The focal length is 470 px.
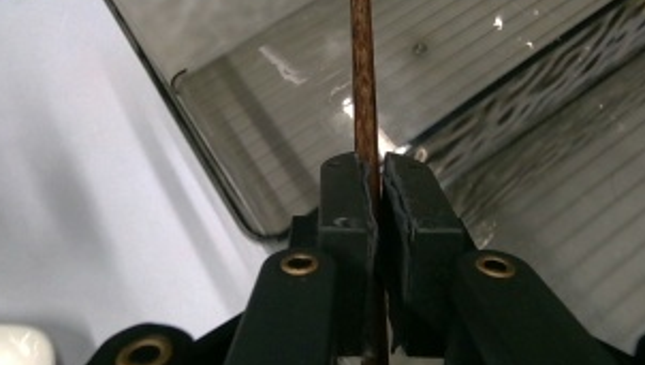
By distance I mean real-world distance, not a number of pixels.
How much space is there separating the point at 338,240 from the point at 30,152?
0.261 m

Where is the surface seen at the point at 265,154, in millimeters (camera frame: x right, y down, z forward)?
(-30, -15, 245)

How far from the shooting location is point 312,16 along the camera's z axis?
0.281 m

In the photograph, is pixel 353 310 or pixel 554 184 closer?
pixel 353 310

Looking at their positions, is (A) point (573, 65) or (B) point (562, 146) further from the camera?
(B) point (562, 146)

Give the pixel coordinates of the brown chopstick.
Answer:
(362,60)

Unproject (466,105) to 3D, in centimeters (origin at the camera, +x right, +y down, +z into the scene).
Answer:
(4.8, -2.6, 15.4)

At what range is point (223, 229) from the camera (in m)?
0.231

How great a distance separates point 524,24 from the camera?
257 millimetres

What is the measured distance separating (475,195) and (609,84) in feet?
0.313

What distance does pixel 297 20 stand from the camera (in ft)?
0.922

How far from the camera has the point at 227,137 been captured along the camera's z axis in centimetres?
25.4

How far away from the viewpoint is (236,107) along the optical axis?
26.1 cm

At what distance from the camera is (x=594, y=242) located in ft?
0.665

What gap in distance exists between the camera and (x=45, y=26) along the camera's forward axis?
31.2 centimetres

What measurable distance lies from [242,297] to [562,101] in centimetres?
17.6

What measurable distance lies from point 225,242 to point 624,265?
0.583 ft
